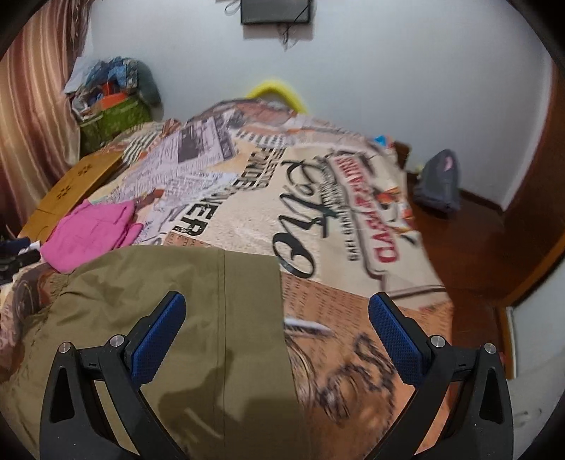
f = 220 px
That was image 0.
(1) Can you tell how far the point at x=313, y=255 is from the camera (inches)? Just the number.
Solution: 10.4
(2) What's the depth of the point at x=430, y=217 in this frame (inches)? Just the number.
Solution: 44.2
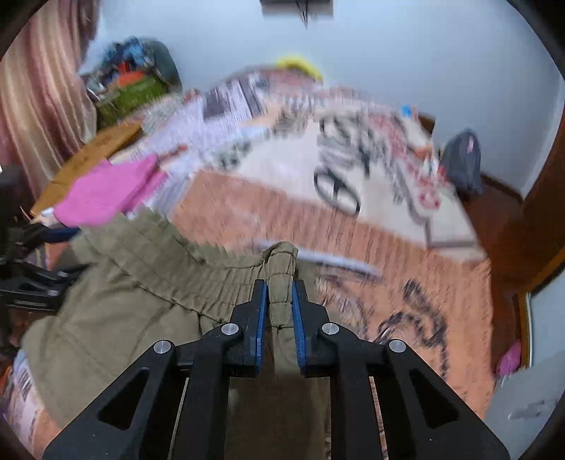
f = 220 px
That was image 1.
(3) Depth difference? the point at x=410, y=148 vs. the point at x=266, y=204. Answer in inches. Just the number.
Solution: 3.6
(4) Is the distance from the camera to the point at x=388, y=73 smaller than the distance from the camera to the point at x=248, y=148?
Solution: no
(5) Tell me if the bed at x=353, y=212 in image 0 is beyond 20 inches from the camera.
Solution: no
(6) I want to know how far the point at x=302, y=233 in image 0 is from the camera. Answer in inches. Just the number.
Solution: 10.8
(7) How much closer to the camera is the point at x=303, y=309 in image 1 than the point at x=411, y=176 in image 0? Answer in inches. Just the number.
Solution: 49.5
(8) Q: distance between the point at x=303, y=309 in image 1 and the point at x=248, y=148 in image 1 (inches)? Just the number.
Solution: 9.0
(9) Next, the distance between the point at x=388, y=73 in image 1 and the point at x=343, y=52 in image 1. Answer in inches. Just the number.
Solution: 11.5
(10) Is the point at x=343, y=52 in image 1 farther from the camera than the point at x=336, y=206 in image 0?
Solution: yes
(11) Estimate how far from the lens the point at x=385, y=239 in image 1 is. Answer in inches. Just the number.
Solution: 8.3
